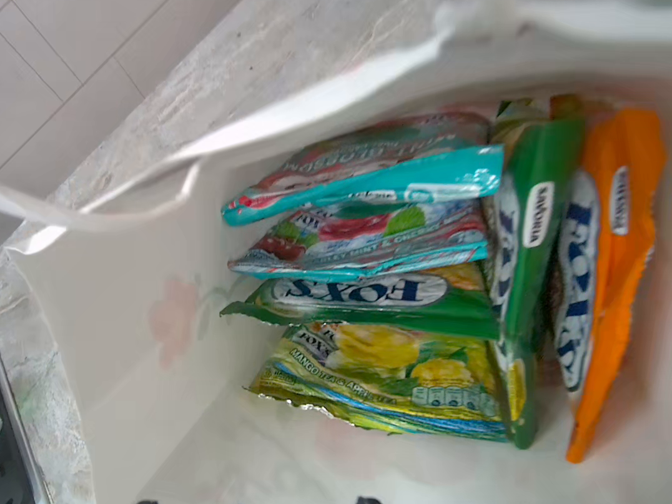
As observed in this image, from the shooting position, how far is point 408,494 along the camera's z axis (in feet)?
0.692

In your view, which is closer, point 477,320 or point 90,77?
point 477,320

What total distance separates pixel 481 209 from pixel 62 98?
59.8 cm

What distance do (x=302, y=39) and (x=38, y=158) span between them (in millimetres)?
414

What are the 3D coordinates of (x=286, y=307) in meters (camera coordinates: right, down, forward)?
(-0.031, 0.031, 0.238)

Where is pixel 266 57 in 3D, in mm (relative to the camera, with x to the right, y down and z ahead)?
(-95, -230, 546)

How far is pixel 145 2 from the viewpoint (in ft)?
1.923

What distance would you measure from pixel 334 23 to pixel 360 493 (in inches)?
19.59

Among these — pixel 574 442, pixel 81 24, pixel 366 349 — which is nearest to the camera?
pixel 574 442

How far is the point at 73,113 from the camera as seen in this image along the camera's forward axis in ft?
1.886

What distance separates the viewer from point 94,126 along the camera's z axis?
605 mm

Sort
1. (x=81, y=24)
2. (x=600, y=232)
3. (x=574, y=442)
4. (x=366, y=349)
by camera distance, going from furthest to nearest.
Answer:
(x=81, y=24) > (x=366, y=349) > (x=574, y=442) > (x=600, y=232)

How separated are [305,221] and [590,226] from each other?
143mm

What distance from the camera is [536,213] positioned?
182 mm

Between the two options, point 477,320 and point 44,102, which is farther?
point 44,102

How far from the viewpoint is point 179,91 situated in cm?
56.4

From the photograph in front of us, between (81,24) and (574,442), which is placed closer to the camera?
(574,442)

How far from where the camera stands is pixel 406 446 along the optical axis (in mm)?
229

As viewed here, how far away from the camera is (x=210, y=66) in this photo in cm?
57.1

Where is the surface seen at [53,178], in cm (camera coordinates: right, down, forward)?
(-44.4, -10.9, 59.2)

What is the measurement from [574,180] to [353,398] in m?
0.139

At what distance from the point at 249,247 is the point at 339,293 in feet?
0.198

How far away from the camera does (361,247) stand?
0.240m
